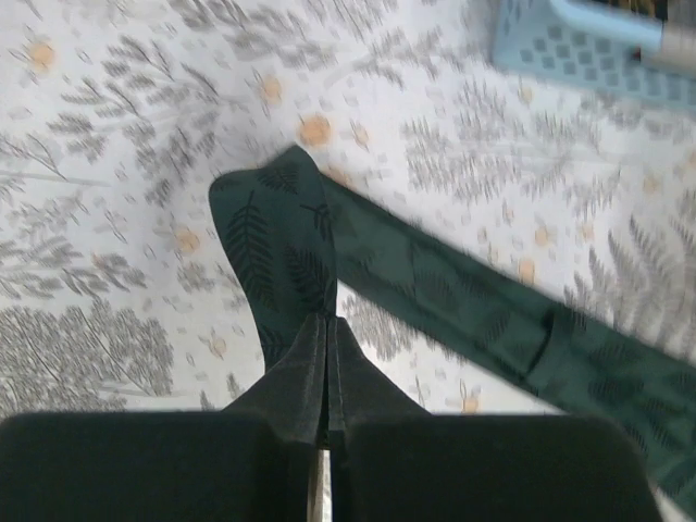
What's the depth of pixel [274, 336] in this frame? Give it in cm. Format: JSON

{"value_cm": 16.0}

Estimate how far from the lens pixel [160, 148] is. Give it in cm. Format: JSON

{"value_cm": 28.2}

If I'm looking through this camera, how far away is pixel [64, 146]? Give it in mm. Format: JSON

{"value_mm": 275}

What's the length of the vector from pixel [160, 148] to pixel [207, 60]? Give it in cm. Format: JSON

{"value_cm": 6.3}

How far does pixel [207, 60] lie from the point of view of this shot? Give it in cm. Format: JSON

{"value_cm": 28.9}

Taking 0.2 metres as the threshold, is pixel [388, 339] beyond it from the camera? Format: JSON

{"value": true}

